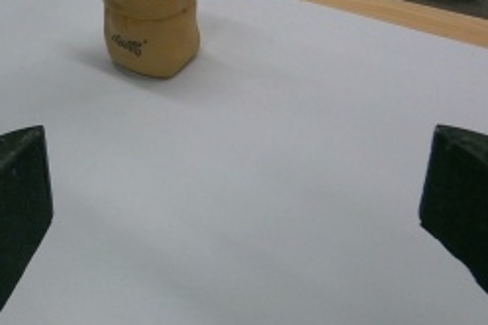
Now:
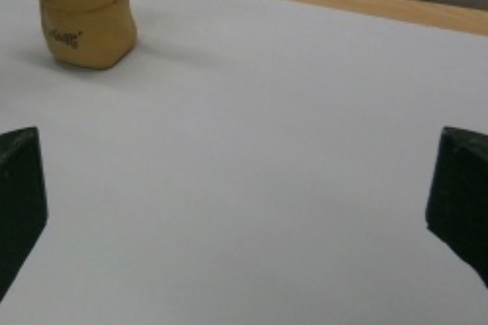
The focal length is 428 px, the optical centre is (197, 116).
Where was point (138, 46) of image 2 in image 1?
[199, 54]
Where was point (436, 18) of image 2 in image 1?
out of view
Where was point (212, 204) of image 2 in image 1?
[283, 241]
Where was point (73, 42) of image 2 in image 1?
[137, 49]
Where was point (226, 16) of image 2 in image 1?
[290, 28]
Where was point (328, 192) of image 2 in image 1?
[408, 240]
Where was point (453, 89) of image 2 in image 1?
out of view
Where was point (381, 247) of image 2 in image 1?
[469, 310]
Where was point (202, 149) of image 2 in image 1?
[271, 178]
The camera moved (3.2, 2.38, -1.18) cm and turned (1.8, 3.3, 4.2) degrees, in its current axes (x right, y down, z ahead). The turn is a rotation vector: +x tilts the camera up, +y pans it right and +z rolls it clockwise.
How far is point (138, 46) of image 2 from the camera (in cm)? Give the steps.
Same point in image 1: (199, 54)
Lens distortion: small
Without the rotation = (199, 54) rotated by (-1.8, -3.3, -4.2) degrees = (170, 68)
Parallax in x = 170 − 138 = 32 px
Pixels from centre = 170 − 197 = -27 px
Depth = (focal length × move right − pixels from centre × move ahead) / parallax = (428 × 3.2 − (-27) × (-1.18)) / 32 = (1369.6 − 31.86) / 32 = 1337.74 / 32 = 41.8 cm
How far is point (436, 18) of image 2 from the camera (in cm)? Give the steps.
Same point in image 1: out of view, so can't triangulate
Depth ≈ 44.7 cm
